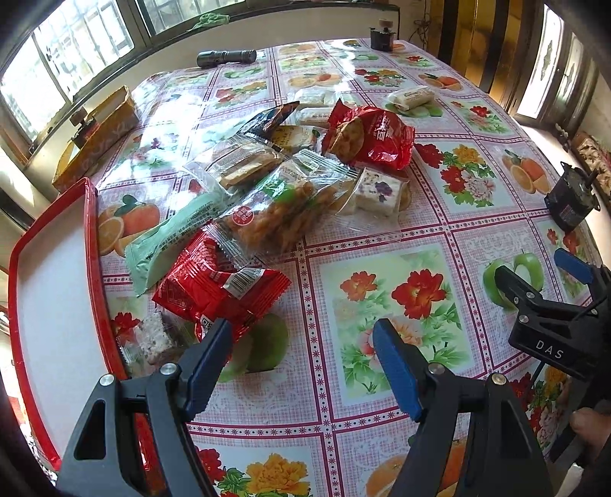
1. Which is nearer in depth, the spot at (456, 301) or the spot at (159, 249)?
the spot at (456, 301)
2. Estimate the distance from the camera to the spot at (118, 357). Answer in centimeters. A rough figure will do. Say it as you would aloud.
thirteen centimetres
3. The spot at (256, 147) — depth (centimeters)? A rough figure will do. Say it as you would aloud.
eighteen centimetres
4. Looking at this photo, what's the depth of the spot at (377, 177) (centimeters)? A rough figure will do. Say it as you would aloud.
seventeen centimetres
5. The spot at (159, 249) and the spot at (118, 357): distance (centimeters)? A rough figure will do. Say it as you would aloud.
ten centimetres
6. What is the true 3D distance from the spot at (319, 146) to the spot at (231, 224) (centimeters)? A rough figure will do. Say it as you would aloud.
twelve centimetres
